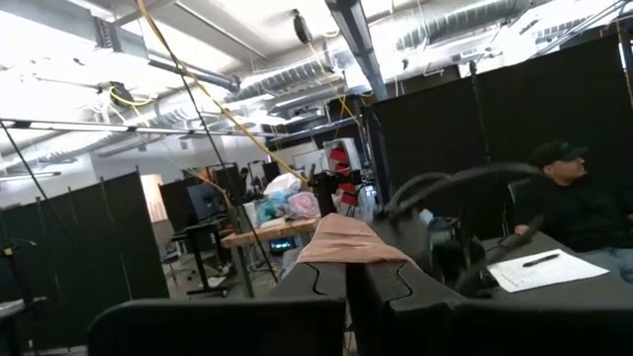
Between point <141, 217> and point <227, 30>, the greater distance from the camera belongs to point <227, 30>.
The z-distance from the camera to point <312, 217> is 2.53 metres.
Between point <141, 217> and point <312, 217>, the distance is 1.79 metres.
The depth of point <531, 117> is 2.18 metres.
